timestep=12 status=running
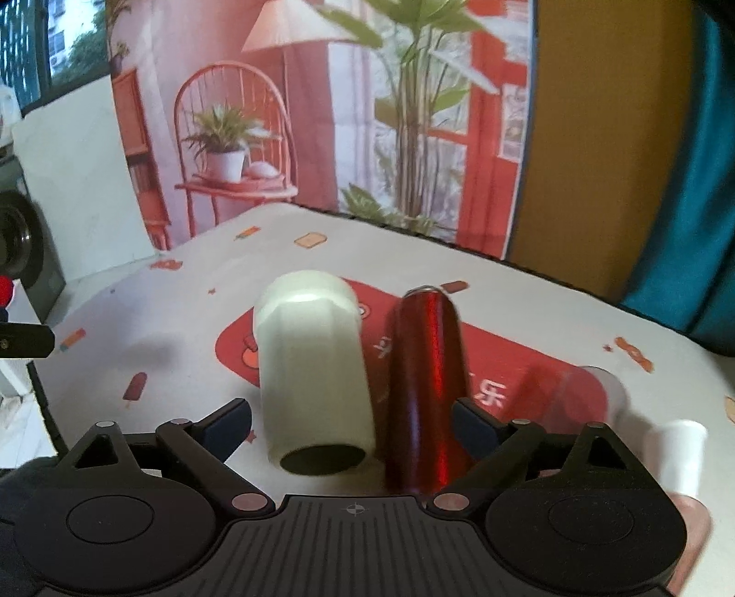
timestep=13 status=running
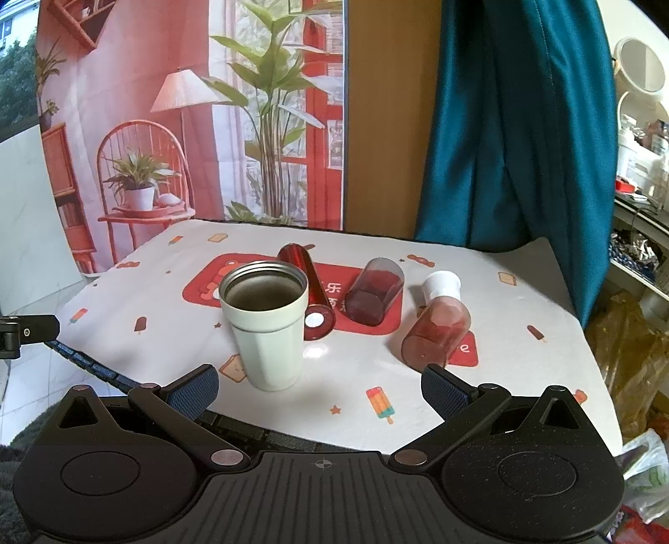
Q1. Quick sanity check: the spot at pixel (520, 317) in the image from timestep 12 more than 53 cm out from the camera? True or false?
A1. False

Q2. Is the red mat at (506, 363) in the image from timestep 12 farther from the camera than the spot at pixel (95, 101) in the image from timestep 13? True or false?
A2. False

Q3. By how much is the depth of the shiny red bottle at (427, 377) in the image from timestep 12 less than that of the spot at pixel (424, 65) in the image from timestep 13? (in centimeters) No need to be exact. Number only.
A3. 26

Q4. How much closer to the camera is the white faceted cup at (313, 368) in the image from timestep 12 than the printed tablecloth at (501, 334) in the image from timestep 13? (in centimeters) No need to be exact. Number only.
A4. 22

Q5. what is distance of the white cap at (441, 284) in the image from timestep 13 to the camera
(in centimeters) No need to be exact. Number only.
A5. 42

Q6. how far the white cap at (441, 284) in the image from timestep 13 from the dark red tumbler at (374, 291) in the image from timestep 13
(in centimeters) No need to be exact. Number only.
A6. 10

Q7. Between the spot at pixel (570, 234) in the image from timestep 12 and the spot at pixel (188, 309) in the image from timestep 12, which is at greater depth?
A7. spot at pixel (570, 234) in the image from timestep 12

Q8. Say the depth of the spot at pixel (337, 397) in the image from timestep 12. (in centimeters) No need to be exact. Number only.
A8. 18

